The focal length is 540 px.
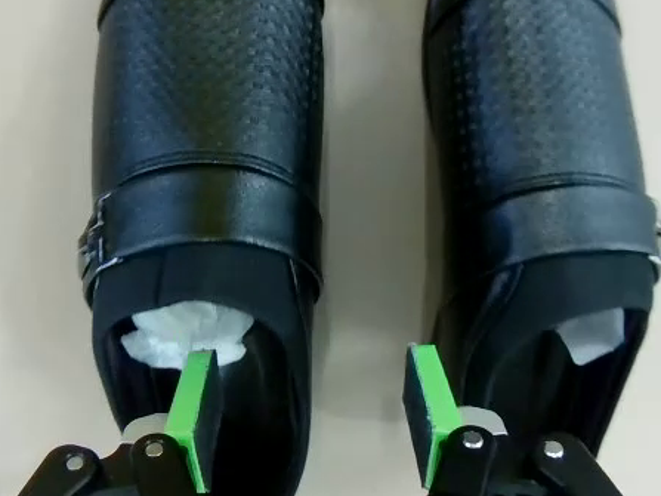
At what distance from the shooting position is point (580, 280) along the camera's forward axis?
0.15 metres

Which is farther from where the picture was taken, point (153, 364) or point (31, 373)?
point (31, 373)

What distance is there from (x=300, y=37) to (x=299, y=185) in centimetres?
4.9

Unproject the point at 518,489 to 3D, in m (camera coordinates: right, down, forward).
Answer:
(0.036, 0.046, 0.092)

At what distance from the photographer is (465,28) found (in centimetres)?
17.4

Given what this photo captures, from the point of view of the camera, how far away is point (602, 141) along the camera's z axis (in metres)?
0.16

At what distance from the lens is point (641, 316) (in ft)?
0.52

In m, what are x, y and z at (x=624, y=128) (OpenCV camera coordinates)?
(0.105, -0.041, 0.167)

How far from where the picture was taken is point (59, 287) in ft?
0.76

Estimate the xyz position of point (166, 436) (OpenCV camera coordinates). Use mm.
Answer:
(-32, 38, 100)

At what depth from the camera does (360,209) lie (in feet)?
0.76

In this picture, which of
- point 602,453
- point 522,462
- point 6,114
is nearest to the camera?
point 522,462

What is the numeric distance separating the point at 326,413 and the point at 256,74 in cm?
17.6

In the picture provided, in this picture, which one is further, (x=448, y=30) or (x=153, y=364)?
(x=448, y=30)

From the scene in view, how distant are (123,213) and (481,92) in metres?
0.12

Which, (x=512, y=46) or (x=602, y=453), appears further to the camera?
(x=602, y=453)

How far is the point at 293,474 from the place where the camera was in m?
0.16

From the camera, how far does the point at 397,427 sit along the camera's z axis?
269mm

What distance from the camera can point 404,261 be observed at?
0.24 m

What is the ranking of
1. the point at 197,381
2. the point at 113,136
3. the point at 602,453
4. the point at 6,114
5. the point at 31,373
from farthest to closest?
1. the point at 602,453
2. the point at 31,373
3. the point at 6,114
4. the point at 113,136
5. the point at 197,381

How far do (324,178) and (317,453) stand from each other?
146mm

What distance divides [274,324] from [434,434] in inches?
2.16

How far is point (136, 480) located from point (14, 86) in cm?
18.9
